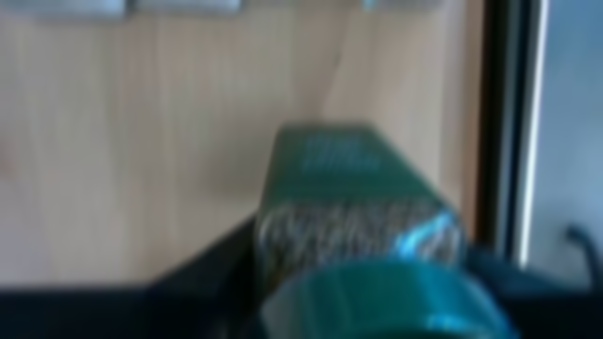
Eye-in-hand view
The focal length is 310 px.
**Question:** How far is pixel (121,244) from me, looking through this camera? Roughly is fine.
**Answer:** 0.15 meters.

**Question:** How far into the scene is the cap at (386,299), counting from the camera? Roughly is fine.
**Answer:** 0.05 meters.

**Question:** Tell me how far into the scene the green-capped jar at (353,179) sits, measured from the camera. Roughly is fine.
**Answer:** 0.08 meters.

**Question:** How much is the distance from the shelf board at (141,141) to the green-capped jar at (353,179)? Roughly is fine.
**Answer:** 0.11 meters.

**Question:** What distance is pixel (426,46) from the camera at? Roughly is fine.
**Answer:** 0.14 meters.

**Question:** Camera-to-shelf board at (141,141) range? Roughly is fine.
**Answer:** 0.14 meters.

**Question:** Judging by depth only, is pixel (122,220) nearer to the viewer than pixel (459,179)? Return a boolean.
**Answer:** True

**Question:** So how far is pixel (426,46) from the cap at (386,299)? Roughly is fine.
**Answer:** 0.13 meters.

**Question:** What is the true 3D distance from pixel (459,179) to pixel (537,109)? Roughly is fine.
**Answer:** 0.06 meters.

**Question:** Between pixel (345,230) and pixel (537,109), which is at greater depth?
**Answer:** Pixel (537,109).

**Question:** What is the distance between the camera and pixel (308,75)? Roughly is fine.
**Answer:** 0.14 meters.

